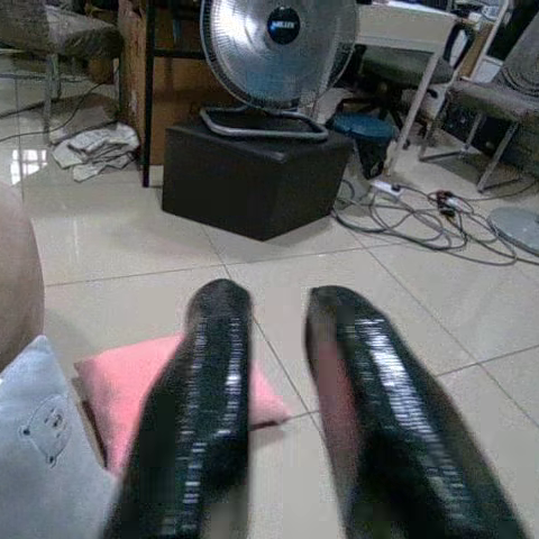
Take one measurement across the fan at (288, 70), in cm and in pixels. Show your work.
Physical size ≈ 37.0 cm
Edges: (212, 70), (343, 70)
Size in the image = 343 - 212 = 131 px
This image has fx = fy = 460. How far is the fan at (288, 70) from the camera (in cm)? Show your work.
Distance from the camera = focal length · physical size / size in the image = 460 · 37.0 / 131 = 129.9 cm
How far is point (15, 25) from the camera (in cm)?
148.8
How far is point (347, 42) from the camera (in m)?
1.263
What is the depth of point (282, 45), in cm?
124.5
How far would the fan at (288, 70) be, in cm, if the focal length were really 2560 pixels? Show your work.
Distance from the camera = focal length · physical size / size in the image = 2560 · 37.0 / 131 = 723.1 cm
